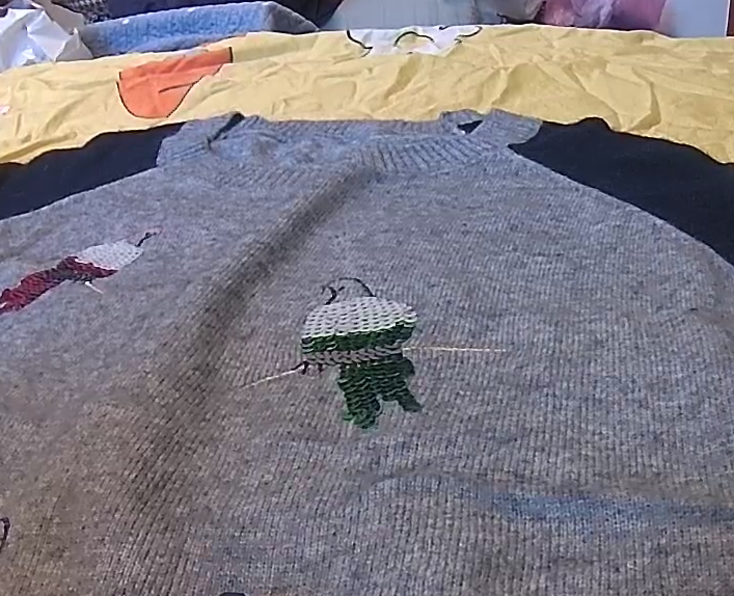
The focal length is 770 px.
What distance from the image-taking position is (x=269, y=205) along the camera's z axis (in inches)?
12.89

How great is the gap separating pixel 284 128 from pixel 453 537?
1.025 ft

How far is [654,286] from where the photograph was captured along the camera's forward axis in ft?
0.772

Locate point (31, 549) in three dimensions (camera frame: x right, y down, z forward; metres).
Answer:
(-0.080, 0.054, 0.161)

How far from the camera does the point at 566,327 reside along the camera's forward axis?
0.712 ft

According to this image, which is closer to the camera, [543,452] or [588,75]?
[543,452]

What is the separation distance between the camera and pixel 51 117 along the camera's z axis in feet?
1.629

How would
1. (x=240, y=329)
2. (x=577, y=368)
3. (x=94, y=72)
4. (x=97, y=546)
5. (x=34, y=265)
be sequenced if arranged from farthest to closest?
(x=94, y=72)
(x=34, y=265)
(x=240, y=329)
(x=577, y=368)
(x=97, y=546)

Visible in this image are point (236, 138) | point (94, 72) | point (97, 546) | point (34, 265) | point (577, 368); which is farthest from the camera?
point (94, 72)

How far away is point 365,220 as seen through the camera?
29.9 centimetres

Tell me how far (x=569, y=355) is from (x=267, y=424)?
82mm

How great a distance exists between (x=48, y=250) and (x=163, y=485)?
18.4cm

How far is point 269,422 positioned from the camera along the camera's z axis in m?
0.194

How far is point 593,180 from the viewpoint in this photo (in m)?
0.315

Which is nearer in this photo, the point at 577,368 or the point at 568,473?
the point at 568,473

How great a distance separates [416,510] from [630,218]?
0.542 feet

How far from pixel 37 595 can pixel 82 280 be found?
157mm

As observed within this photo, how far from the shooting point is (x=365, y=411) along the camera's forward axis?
193 millimetres

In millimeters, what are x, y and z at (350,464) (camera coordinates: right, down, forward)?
(-4, 38, 175)

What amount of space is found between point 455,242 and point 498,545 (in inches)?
5.59

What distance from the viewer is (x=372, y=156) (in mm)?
347

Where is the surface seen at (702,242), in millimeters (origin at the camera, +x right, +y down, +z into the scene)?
(116, -22, 254)

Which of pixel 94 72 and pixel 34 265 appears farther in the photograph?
pixel 94 72
